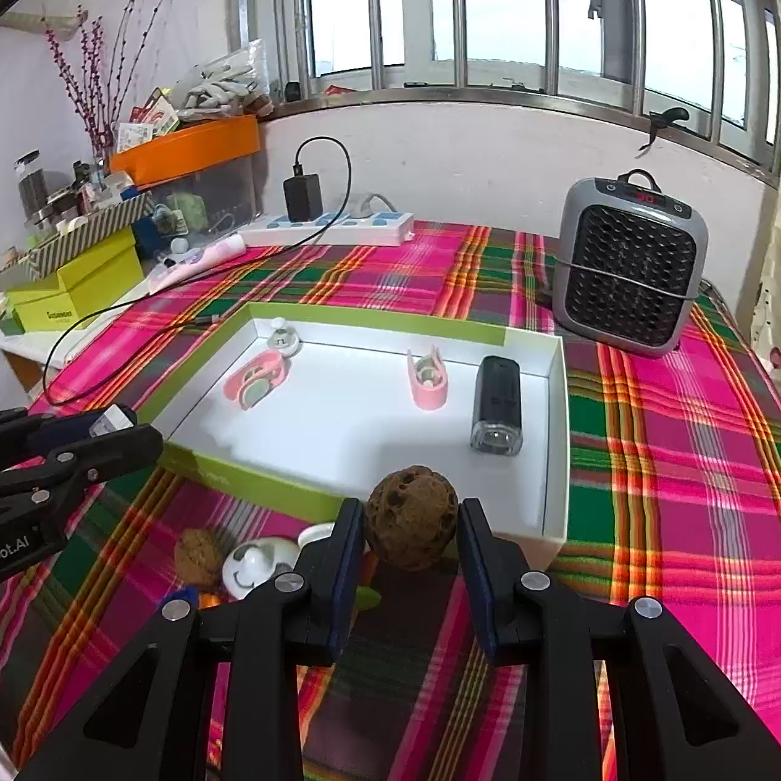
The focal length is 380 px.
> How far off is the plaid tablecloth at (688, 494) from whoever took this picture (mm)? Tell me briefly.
The range from the camera to the plaid tablecloth at (688, 494) is 177 millimetres.
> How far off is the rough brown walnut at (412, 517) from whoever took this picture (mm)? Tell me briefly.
The range from the camera to the rough brown walnut at (412, 517) is 104 millimetres.
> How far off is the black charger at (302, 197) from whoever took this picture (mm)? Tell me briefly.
The range from the camera to the black charger at (302, 197) is 441 millimetres.
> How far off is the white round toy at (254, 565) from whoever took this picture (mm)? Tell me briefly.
The range from the camera to the white round toy at (254, 565) is 139 millimetres.
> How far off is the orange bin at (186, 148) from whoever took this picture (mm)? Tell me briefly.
The range from the camera to the orange bin at (186, 148) is 395 millimetres.
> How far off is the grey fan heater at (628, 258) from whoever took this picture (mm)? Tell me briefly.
The range from the camera to the grey fan heater at (628, 258) is 224 millimetres.
